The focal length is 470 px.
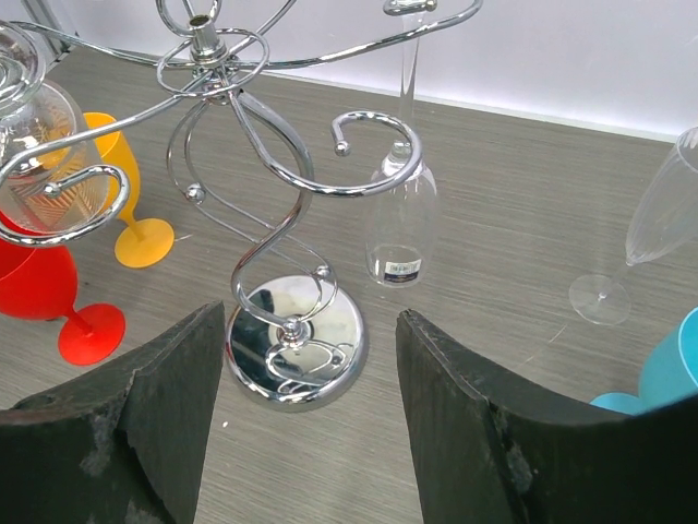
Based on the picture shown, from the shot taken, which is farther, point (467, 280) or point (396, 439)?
point (467, 280)

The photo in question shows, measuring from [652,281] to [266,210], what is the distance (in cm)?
44.1

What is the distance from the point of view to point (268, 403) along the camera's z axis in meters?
0.45

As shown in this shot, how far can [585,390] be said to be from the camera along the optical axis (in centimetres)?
45.6

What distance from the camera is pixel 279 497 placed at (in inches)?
16.07

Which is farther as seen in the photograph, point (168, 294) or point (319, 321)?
point (168, 294)

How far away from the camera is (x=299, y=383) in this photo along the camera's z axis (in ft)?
1.47

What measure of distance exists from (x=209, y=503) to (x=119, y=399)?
39.3 centimetres

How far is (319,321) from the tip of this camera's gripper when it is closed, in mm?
335

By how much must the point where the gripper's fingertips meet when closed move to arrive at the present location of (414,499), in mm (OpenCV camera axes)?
(70, 186, 258)

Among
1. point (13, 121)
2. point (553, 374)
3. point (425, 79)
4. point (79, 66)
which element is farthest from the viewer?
point (79, 66)

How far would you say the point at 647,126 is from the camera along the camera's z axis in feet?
2.16

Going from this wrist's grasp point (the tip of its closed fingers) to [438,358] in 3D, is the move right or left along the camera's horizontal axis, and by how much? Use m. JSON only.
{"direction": "right", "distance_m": 0.033}

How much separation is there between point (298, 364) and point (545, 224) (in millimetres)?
332

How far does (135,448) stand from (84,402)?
0.039ft

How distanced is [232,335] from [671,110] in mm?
619

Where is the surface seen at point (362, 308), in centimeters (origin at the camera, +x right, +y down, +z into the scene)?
(1.4, 5.0, 51.2)

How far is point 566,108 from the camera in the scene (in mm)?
673

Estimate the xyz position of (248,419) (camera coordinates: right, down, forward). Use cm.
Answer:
(-9.8, 15.2, 44.7)

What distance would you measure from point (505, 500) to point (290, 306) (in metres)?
0.43

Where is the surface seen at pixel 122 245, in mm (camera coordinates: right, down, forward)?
(-282, -21, 566)

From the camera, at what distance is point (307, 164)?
278 millimetres

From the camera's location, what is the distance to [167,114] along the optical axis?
2.321 ft

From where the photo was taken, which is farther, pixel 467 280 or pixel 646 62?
pixel 646 62

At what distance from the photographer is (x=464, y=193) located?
59.6cm

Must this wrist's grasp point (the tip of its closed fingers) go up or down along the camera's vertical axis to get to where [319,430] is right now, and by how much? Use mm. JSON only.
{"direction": "down", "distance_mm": 141}

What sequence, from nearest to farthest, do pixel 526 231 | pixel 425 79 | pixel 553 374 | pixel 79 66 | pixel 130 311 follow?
pixel 553 374, pixel 130 311, pixel 526 231, pixel 425 79, pixel 79 66
